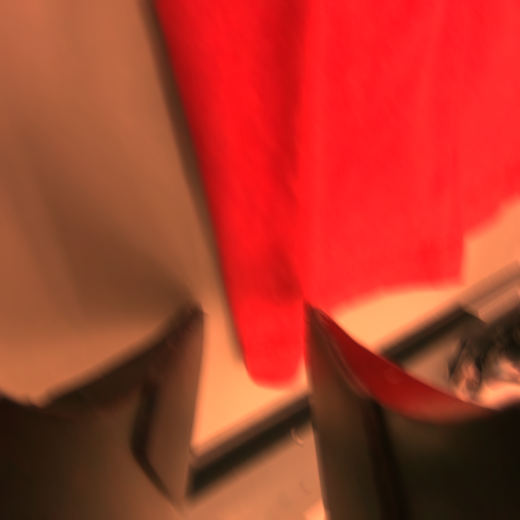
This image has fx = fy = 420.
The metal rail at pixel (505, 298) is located 303 millimeters from the end effector's fingertips.
